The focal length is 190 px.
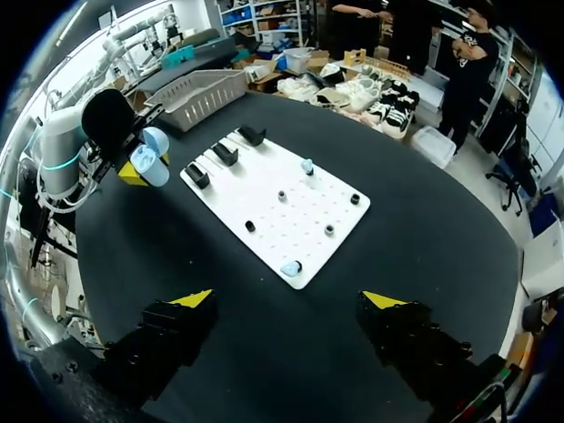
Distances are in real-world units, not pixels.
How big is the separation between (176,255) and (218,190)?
119mm

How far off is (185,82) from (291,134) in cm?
57.9

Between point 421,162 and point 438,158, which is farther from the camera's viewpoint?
point 438,158

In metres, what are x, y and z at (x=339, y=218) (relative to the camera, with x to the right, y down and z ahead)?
(0.075, 0.009, 0.241)

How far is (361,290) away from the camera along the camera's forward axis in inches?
7.82

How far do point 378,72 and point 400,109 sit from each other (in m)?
0.493

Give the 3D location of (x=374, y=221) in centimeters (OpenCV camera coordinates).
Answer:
(12.6, 1.3, 24.2)

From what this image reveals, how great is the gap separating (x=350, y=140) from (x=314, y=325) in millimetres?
315

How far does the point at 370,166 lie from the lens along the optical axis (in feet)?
0.958

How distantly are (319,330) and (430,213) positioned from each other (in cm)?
24.0

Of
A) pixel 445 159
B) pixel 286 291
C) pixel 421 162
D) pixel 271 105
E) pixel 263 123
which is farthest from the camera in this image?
pixel 445 159

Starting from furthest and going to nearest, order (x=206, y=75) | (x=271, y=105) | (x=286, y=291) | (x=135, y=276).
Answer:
(x=206, y=75)
(x=271, y=105)
(x=135, y=276)
(x=286, y=291)

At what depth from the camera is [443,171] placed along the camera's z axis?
277 mm

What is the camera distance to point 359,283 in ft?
0.668

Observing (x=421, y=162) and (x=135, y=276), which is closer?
(x=135, y=276)

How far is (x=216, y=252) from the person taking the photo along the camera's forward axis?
0.806 ft

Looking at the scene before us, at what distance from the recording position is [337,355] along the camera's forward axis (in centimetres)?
16.4

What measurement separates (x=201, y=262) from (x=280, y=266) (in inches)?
4.39

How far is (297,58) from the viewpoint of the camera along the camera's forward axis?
144.4cm

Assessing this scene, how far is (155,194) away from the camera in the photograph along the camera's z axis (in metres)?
0.322

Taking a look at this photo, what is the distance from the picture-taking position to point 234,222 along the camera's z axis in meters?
0.257

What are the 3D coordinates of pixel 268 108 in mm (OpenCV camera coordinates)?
(-33, -252, 421)

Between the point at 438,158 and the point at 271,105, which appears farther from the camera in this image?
the point at 438,158
